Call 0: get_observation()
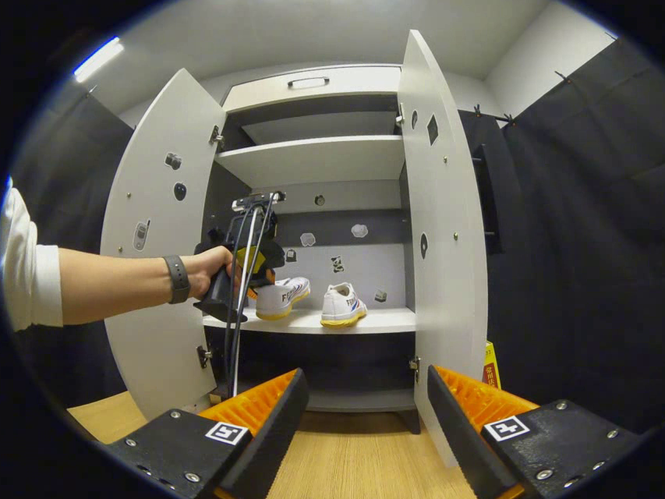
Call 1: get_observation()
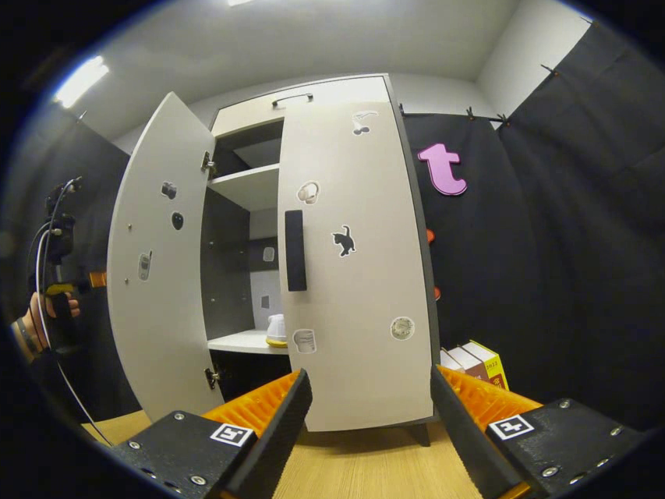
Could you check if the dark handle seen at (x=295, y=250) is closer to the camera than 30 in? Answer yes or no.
Yes
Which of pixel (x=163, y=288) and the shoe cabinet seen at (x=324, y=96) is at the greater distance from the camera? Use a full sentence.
Of the two, pixel (x=163, y=288) and the shoe cabinet seen at (x=324, y=96), the farther is the shoe cabinet seen at (x=324, y=96).
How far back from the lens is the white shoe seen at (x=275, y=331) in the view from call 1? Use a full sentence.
Looking through the camera, the white shoe seen at (x=275, y=331) in the view from call 1 is about 19.5 in away.
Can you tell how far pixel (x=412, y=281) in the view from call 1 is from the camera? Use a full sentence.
Measured from the camera, pixel (x=412, y=281) in the view from call 1 is 16.6 in away.
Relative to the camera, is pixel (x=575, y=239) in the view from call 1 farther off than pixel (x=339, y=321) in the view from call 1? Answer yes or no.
Yes
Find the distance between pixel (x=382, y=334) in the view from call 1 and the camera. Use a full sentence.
The distance between the lens and pixel (x=382, y=334) in the view from call 1 is 16.2 in.
